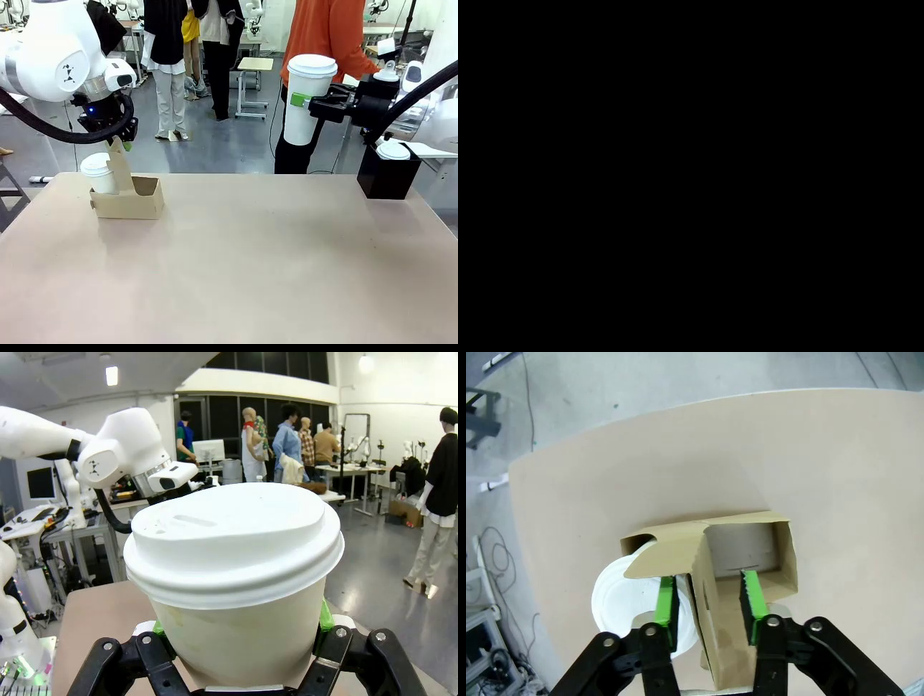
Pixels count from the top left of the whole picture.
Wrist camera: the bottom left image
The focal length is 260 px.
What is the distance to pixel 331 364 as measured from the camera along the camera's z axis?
253.05 inches

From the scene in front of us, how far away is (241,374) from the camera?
594.1 centimetres

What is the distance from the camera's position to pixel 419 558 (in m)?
2.108

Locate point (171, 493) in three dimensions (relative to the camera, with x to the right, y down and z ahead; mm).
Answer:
(-112, -73, 507)

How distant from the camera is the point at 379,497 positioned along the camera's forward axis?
15.750 feet

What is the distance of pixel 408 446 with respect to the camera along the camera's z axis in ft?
13.449

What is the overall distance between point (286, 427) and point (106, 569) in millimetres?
2431

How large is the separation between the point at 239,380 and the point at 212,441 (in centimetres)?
247.3

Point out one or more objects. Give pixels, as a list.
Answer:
- cup (236, 581)

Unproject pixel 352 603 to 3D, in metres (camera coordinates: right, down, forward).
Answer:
(1.100, 0.648, 2.069)

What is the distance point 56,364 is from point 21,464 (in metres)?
3.380

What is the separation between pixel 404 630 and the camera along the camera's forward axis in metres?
1.633

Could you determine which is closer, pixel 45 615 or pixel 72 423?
pixel 45 615

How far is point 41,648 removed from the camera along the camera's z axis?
63.2 cm

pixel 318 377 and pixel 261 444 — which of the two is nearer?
pixel 261 444

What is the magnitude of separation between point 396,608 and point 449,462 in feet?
4.411

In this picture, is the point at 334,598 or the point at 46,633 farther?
the point at 334,598

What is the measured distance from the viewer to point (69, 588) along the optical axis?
1.903 m
